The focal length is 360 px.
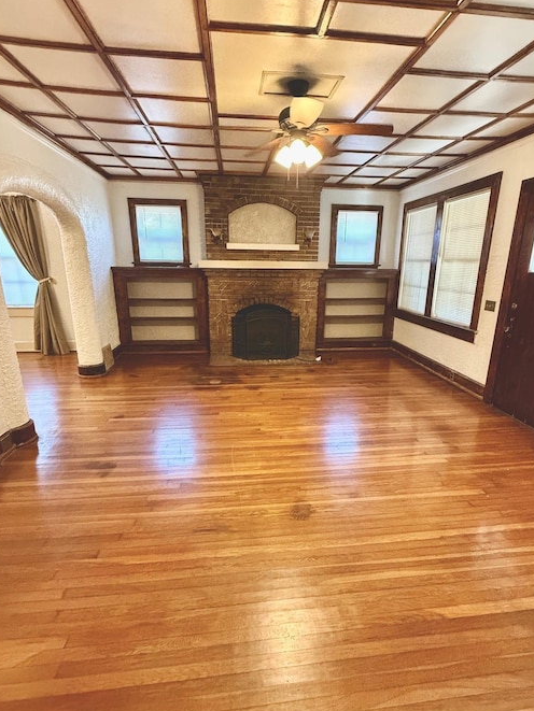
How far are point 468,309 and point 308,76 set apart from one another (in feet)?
10.2

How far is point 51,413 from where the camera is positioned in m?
3.82

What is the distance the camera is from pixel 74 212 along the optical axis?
432 cm

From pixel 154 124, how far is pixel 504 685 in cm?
443

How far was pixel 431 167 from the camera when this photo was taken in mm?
4744

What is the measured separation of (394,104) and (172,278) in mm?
4034

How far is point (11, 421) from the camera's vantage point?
10.1 ft

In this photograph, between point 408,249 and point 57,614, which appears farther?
point 408,249

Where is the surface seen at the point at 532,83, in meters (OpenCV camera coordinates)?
(1.87, -1.91, 2.56)

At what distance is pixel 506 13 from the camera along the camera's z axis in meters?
1.85

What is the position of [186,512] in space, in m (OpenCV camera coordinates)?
(-0.50, 0.99, 2.26)

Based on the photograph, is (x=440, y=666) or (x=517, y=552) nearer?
(x=440, y=666)

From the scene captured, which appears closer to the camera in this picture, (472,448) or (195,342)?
(472,448)

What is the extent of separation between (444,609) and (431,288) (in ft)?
14.4

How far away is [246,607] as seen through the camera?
1624mm

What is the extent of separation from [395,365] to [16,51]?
5.19 metres

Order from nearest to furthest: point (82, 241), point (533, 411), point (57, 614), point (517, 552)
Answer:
point (57, 614)
point (517, 552)
point (533, 411)
point (82, 241)

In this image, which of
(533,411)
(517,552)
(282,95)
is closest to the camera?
(517,552)

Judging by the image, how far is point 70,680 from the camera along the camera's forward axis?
134 cm

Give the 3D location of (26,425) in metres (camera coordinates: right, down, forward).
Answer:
(-2.06, 0.61, 3.17)

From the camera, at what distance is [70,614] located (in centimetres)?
160

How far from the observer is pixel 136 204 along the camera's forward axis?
5.77 meters

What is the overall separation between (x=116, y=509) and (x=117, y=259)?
4590 millimetres
